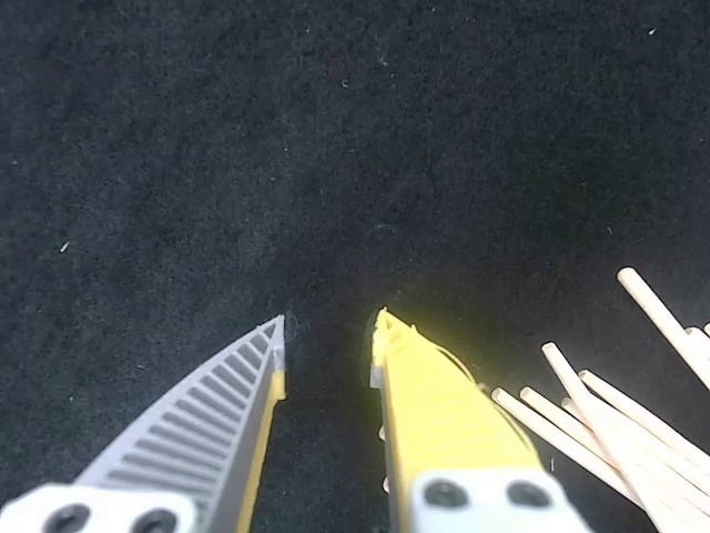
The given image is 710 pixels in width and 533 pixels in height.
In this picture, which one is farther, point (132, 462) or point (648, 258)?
point (648, 258)

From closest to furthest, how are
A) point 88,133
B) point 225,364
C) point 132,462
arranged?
1. point 132,462
2. point 225,364
3. point 88,133

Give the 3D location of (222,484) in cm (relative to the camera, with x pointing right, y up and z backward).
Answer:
(-1.9, -3.6, -8.1)

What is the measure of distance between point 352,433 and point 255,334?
1.99 inches

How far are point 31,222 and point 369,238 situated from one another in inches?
3.84

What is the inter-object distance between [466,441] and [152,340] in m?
0.10

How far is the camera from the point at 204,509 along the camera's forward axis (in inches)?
2.97

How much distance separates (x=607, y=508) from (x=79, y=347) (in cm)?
17.2

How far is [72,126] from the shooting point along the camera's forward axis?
0.14 m

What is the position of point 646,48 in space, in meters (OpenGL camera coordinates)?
(0.095, 0.066, -0.158)

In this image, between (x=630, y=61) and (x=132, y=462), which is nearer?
(x=132, y=462)

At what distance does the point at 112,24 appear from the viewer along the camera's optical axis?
14.4cm

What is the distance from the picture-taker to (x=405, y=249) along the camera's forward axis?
6.08 inches

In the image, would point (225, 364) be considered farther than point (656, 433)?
No

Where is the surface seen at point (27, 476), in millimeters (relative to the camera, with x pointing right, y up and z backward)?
(-92, -63, -148)

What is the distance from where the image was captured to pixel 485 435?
90mm

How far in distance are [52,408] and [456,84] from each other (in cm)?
15.3

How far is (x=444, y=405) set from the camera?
0.10 meters

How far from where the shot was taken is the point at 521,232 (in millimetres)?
157

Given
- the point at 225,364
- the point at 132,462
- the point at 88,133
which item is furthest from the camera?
the point at 88,133

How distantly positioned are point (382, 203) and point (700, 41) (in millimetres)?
115

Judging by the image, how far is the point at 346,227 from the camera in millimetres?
153

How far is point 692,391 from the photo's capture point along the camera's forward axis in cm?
16.5
